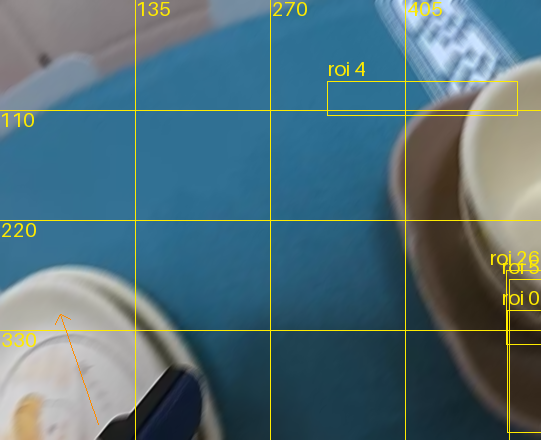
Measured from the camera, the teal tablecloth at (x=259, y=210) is 21.2 centimeters away.
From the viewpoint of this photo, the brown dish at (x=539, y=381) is 13.7 centimeters away.
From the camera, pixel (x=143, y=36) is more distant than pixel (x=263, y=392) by 110.1 centimeters.
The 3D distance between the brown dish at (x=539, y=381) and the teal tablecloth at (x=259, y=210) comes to 14.7 centimeters.
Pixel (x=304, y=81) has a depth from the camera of 24.6 centimeters.
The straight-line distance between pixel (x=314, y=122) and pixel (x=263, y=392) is 13.9 centimeters.
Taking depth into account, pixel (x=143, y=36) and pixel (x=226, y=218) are 127.0 centimeters apart.
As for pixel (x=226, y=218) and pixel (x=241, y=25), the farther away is pixel (x=241, y=25).
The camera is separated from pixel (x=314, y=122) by 23.0 centimeters.
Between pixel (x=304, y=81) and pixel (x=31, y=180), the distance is 18.9 centimeters.
